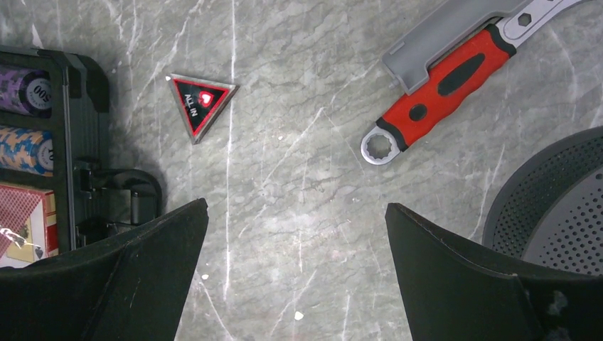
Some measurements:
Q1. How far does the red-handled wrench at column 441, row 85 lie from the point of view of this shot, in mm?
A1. 232 mm

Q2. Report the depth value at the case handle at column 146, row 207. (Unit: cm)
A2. 30.0 cm

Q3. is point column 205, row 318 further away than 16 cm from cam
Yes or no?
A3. yes

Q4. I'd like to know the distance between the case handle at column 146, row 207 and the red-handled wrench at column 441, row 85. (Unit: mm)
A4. 287 mm

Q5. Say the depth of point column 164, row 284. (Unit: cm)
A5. 10.6 cm

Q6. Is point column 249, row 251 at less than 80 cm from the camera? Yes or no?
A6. yes

